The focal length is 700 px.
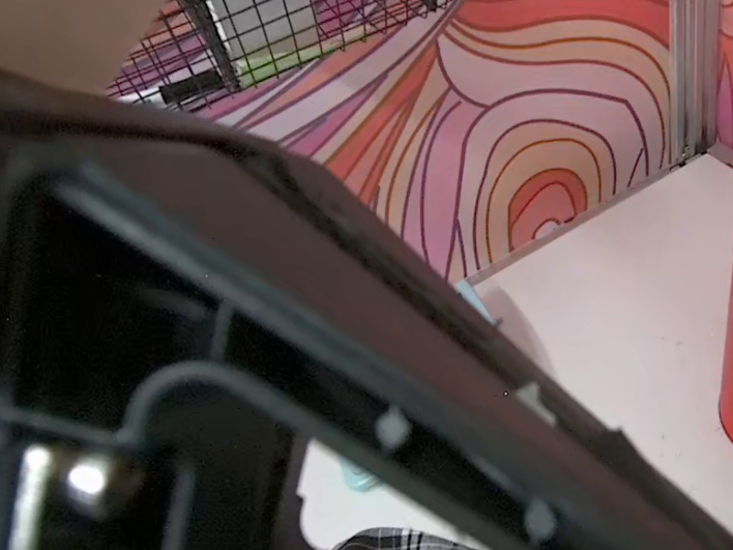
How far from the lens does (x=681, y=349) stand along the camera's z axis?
50.7 cm

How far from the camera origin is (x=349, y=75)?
581 millimetres

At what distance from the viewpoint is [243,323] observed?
0.064m

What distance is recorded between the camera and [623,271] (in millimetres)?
588

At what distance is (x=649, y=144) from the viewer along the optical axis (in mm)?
708

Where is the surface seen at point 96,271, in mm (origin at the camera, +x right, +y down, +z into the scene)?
(-20, 0, 65)

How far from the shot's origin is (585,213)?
723 millimetres

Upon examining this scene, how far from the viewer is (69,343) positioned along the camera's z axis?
6.4 cm

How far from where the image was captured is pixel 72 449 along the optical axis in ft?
0.216

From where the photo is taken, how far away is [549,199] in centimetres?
70.0
